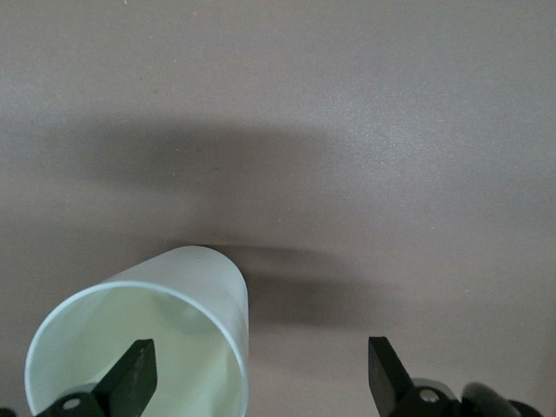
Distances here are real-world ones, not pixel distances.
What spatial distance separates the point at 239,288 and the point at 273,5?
0.447ft

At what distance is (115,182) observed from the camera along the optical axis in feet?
0.62

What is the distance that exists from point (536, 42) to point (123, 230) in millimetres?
228

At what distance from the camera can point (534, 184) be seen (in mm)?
181

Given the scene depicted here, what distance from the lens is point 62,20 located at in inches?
7.02

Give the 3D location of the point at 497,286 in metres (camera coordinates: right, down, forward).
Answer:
(0.119, 0.042, 0.191)

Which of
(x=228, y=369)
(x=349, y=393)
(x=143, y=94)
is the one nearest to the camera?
(x=228, y=369)

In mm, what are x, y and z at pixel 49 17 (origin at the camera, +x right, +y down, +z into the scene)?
(-112, -94, 178)

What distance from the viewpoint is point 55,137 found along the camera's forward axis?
18.8cm

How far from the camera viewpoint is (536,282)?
7.46 inches

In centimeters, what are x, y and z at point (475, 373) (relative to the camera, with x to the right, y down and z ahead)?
(11.2, 9.4, 20.0)

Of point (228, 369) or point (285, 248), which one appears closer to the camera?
point (228, 369)

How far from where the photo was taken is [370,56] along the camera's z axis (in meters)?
0.17

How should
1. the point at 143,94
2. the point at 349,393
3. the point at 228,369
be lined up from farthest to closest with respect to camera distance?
the point at 349,393
the point at 143,94
the point at 228,369

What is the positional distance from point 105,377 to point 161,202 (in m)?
0.09

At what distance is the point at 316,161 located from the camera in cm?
18.4

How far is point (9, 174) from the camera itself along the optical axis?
0.19m

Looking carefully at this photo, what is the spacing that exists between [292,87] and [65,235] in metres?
0.14

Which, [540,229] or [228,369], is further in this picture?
[540,229]

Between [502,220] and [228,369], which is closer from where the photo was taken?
[228,369]

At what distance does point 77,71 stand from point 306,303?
16.9 cm

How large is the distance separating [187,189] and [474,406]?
0.15 meters

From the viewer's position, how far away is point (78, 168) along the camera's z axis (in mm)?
190
